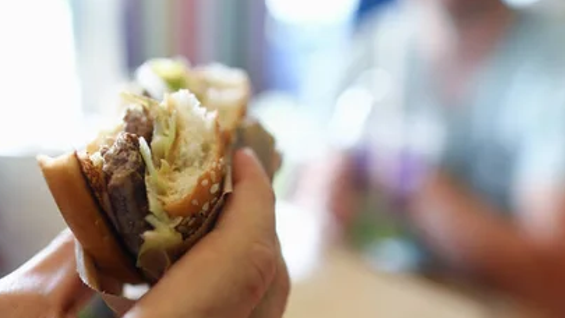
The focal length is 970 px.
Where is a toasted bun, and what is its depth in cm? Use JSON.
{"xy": [88, 221], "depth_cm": 37.3}
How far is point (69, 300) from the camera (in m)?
0.370
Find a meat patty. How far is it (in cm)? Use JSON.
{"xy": [127, 190], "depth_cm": 37.0}
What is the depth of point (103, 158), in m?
0.373
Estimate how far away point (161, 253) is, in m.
0.374
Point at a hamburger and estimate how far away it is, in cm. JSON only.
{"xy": [155, 170], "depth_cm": 37.2}
